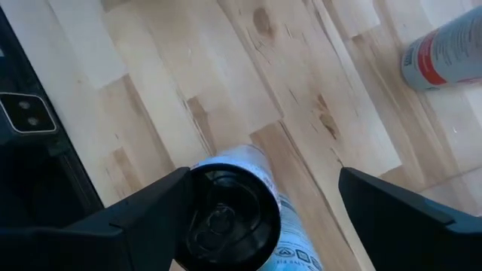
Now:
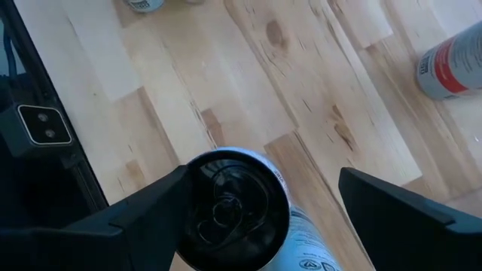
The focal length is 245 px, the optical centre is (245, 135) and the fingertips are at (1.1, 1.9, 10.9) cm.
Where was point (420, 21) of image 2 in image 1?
[407, 11]
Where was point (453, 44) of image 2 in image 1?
[435, 36]
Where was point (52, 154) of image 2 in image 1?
[36, 142]
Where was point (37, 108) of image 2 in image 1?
[18, 96]
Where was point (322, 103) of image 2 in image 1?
[308, 93]
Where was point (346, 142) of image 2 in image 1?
[330, 132]
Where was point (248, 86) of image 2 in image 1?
[234, 75]
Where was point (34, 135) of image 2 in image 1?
[16, 124]
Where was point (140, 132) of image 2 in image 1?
[126, 121]
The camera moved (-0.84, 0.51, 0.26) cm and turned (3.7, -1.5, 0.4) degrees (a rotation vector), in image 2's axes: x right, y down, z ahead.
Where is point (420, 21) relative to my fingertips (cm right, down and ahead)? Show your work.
In image 1: (407, 11)
Lens distortion: small
Without the rotation = (407, 11) rotated by (-3.7, 1.5, -0.4) degrees = (410, 27)
Disparity in x = 410 − 420 = -10 px
Pixels from centre = 410 − 245 = 165 px
Depth = (focal length × move right − pixels from centre × move ahead) ÷ disparity = (245 × (-0.84) − 165 × 0.26) ÷ (-10) = (-205.8 − 42.9) ÷ (-10) = -248.7 ÷ (-10) = 24.9 cm
Right of the camera ≈ 18.0 cm
Down from the camera ≈ -11.8 cm
Offset = (right, down, depth) − fingertips = (18.0, -11.8, 24.9) − (1.1, 1.9, 10.9) = (16.9, -13.7, 14.0) cm
Between the fingers? no
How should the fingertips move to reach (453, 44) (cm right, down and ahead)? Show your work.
In image 1: (435, 36)
Lens distortion: small
Without the rotation = (435, 36) rotated by (-3.7, 1.5, -0.4) degrees = (440, 51)
Disparity in x = 440 − 453 = -13 px
Pixels from centre = 440 − 245 = 195 px
Depth = (focal length × move right − pixels from centre × move ahead) ÷ disparity = (245 × (-0.84) − 195 × 0.26) ÷ (-13) = (-205.8 − 50.7) ÷ (-13) = -256.5 ÷ (-13) = 19.7 cm
Right of the camera ≈ 16.9 cm
Down from the camera ≈ -7.5 cm
Offset = (right, down, depth) − fingertips = (16.9, -7.5, 19.7) − (1.1, 1.9, 10.9) = (15.8, -9.4, 8.8) cm
Between the fingers? no
